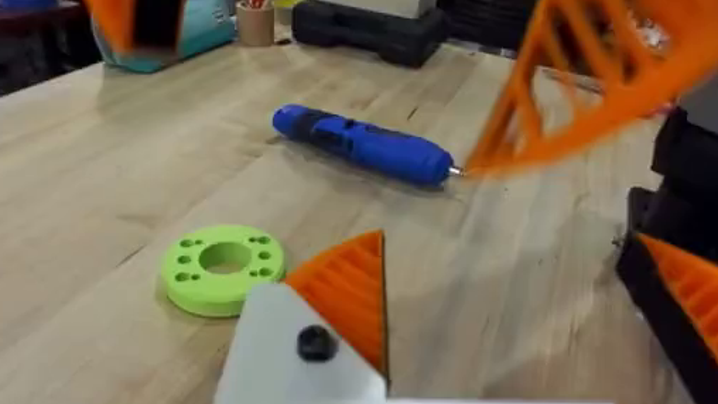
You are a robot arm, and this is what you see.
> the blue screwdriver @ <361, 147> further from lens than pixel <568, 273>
Yes.
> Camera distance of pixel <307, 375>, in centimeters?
12.5 centimeters.
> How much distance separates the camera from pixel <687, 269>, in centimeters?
17.0 centimeters.
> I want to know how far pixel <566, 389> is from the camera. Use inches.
13.2 inches.
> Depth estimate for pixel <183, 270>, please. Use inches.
14.8 inches.
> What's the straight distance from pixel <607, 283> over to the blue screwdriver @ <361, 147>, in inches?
10.6 inches.
